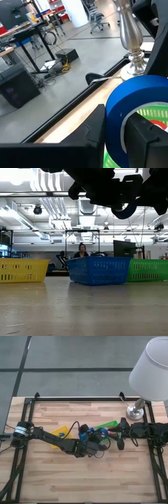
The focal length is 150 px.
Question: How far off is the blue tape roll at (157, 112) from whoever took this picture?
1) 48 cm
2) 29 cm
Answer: 2)

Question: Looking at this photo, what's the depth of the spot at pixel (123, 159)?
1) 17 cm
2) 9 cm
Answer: 2)

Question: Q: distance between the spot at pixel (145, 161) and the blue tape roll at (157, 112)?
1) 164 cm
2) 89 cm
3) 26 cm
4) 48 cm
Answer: 3)

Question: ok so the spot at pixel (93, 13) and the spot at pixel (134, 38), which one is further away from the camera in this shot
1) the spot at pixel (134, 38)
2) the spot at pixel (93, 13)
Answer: 2)

